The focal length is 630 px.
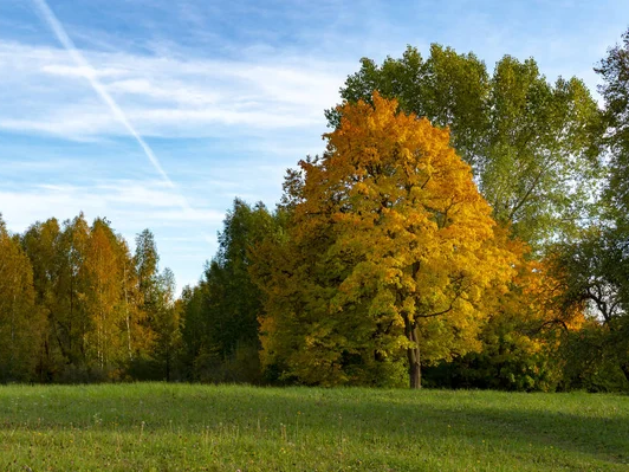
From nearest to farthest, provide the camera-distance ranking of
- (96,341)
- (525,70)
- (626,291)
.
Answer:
1. (626,291)
2. (525,70)
3. (96,341)

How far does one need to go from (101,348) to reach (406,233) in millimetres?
33639

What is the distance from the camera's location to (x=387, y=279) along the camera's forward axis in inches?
1002

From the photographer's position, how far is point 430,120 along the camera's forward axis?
4282 centimetres

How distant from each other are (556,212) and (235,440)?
33442mm

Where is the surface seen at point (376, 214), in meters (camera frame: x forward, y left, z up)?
(26.72, -2.62, 0.90)

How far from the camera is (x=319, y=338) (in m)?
29.1

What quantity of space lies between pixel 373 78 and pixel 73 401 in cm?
2985

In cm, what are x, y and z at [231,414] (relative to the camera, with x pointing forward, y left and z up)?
(1828, 240, -514)

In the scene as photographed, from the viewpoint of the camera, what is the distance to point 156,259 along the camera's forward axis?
227 feet

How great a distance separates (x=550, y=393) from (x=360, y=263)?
497 inches

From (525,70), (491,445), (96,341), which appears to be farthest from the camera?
(96,341)

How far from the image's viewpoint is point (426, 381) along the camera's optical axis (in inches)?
1366

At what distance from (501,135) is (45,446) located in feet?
119

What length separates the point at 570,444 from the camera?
53.1 ft

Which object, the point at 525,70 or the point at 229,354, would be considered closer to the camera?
the point at 525,70

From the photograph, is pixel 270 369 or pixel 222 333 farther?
pixel 222 333

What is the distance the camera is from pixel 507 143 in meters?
41.9

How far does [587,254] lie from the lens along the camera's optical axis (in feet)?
66.9

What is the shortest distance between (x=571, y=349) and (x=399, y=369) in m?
12.4

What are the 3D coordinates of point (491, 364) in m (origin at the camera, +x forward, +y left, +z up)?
(34.77, -9.72, -7.08)

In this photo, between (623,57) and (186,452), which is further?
(623,57)

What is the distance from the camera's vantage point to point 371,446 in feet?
44.3
